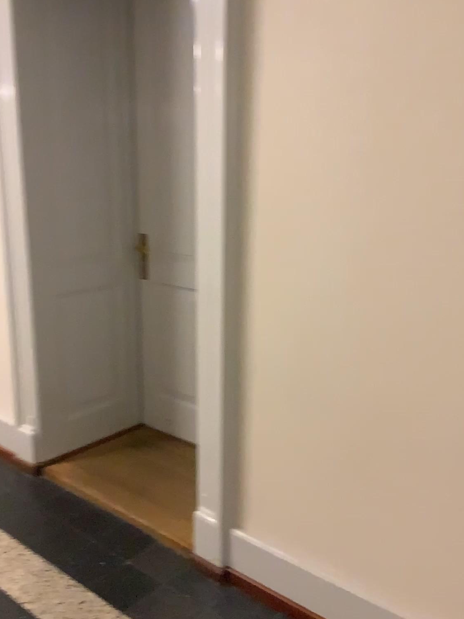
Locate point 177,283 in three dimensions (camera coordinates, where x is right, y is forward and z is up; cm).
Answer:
(-25, 303, 12)

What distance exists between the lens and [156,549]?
2507 millimetres

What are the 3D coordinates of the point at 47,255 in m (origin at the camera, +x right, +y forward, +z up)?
(-0.84, 2.98, 0.25)

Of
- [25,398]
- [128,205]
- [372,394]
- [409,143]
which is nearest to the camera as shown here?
[409,143]

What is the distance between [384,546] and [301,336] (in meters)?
0.66

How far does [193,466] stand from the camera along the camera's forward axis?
301 centimetres

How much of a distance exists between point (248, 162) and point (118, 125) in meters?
1.40

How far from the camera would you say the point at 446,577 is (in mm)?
1844

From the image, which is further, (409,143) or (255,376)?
(255,376)

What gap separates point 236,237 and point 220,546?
1.11 metres

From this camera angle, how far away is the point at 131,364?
3.46 metres

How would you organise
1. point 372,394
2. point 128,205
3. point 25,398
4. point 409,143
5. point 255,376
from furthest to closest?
point 128,205 > point 25,398 > point 255,376 > point 372,394 > point 409,143

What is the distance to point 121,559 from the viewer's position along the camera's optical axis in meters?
2.45

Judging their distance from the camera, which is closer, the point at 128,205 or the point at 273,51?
the point at 273,51

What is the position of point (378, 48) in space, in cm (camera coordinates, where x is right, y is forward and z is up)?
(38, 171, 68)

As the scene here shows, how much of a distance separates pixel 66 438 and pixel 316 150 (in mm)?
2036

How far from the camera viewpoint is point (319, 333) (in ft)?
6.44

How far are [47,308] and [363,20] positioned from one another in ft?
6.27

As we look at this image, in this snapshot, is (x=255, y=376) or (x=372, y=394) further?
(x=255, y=376)

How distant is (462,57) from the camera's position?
1.57 metres

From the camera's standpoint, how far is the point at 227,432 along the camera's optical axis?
2245 millimetres

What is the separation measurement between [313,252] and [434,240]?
0.37 m

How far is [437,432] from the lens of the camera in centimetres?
179
